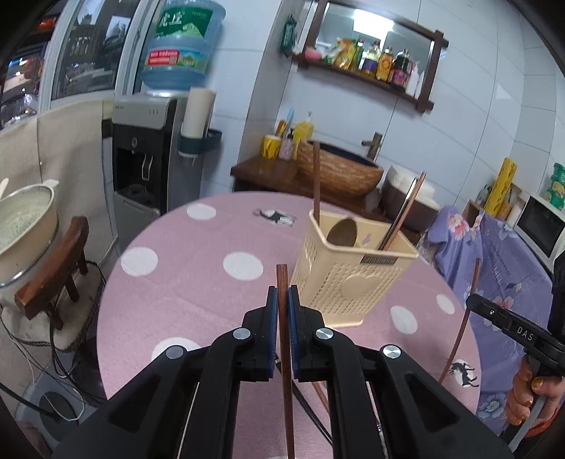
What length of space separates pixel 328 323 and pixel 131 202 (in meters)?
0.832

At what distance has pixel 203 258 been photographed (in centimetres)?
35.8

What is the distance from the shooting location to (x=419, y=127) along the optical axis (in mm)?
888

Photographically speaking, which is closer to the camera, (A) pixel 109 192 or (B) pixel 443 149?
(A) pixel 109 192

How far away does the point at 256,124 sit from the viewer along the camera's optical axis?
2.809ft

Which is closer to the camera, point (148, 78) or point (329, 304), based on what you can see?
point (329, 304)

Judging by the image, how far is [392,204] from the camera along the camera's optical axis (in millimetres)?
717

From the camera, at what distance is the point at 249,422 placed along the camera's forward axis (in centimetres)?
16.7

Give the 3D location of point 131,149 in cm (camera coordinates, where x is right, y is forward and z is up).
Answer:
(-55.2, 59.8, 31.9)

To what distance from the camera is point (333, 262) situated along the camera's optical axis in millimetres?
214

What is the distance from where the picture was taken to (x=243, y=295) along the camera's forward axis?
1.042 feet

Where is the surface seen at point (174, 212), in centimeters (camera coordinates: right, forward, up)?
(-24.6, 44.5, 5.6)

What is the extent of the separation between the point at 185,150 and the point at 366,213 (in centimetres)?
66.4

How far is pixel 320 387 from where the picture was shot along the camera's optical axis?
219mm

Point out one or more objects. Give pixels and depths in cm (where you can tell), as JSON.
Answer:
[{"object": "pink dotted table", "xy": [176, 282], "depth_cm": 29.9}, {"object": "wooden stool", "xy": [53, 268]}, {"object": "brown chopstick", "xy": [284, 339]}, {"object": "beige perforated utensil holder", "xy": [353, 278], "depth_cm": 23.5}]

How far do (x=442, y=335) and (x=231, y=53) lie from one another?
3.613ft

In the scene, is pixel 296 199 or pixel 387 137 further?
pixel 387 137

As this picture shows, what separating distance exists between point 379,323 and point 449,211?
720mm
